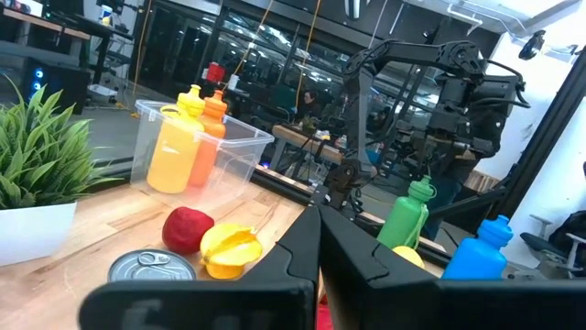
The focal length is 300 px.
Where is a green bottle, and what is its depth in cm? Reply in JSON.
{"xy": [408, 215], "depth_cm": 61.3}
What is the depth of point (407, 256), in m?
0.55
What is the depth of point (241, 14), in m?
4.55
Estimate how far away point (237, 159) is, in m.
0.56
